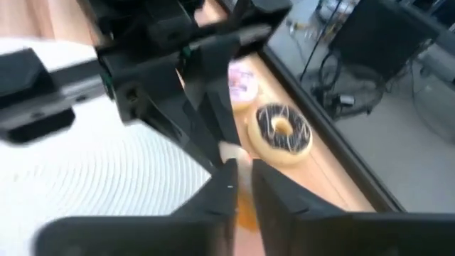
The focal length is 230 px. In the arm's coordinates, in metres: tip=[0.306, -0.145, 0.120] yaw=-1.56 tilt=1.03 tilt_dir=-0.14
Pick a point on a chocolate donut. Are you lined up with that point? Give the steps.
Chocolate donut: at (281, 135)
Spot straight below the gripper: (201, 235)
Offset right in the picture ≈ 0.081 m
Offset up in the picture ≈ 0.107 m
Picture right, in the arm's axes = (cos(yaw), sin(yaw)) = (cos(-1.56), sin(-1.56)) = (0.011, -1.000)
Picture up, in the arm's axes = (-sin(yaw), cos(yaw)) = (1.000, 0.011)
Move = offset right · picture right + offset up · picture up = 0.081 · (0.011, -1.000) + 0.107 · (1.000, 0.011) = (0.108, -0.080) m
Target = tip + move = (0.306, -0.145) + (0.108, -0.080) = (0.414, -0.225) m
Distance to move = √(0.108² + (-0.080)²) = 0.134 m
Lined up (within 0.02 m)? 0.134 ≥ 0.02, so no
